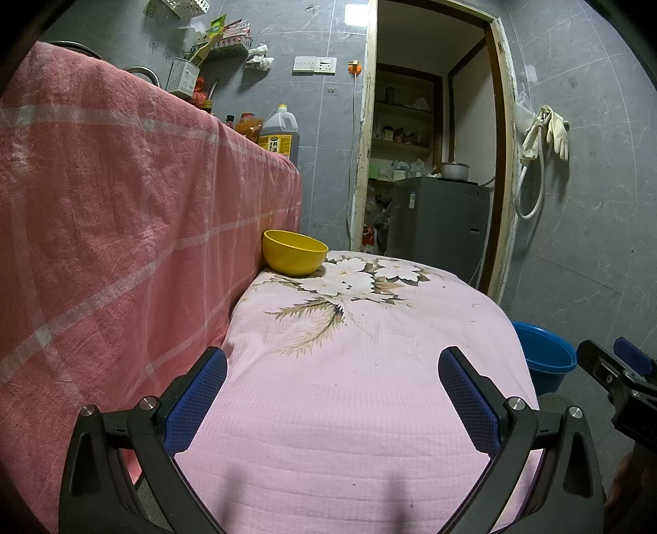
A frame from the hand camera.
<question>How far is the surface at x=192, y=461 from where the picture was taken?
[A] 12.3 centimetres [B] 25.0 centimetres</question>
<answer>A</answer>
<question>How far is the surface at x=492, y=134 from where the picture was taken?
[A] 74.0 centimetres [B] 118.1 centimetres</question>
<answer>B</answer>
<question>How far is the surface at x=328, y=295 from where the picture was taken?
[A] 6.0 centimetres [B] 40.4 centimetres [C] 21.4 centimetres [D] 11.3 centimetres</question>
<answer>B</answer>
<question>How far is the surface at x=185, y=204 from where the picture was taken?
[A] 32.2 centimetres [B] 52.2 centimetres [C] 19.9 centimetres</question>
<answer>C</answer>
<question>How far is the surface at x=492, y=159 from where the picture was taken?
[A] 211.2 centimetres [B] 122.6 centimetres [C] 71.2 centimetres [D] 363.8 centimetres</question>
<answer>B</answer>
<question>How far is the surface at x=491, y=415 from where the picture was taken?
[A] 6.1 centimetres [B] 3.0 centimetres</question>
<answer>A</answer>
